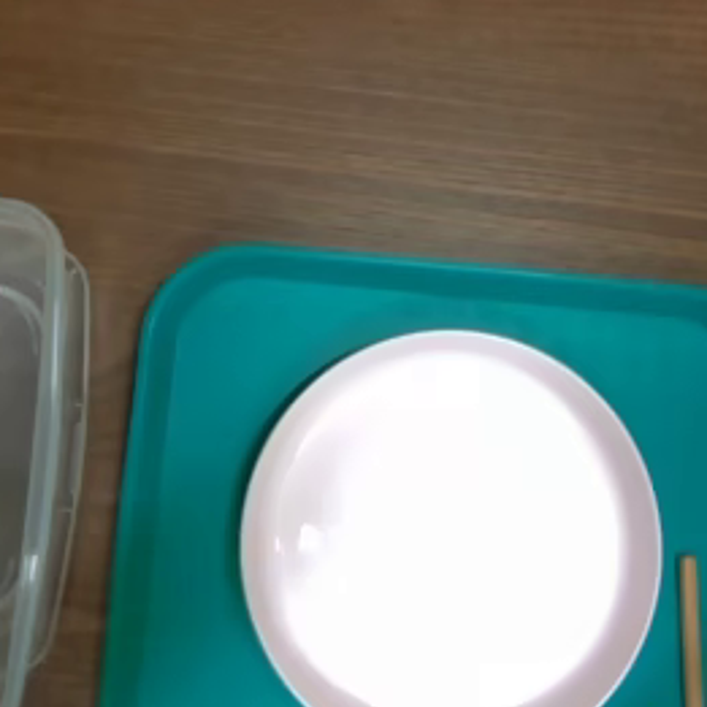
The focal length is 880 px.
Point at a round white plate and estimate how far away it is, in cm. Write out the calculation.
Position in the image: (453, 524)
Edges: (242, 549), (659, 549)
Size in the image = 659 − 242 = 417 px
Actual size ≈ 18.5 cm
Distance from the camera = focal length × actual size ÷ size in the image = 880 × 18.5 ÷ 417 = 39.0 cm
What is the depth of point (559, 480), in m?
0.405
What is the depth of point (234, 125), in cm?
42.9
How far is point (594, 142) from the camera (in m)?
0.442
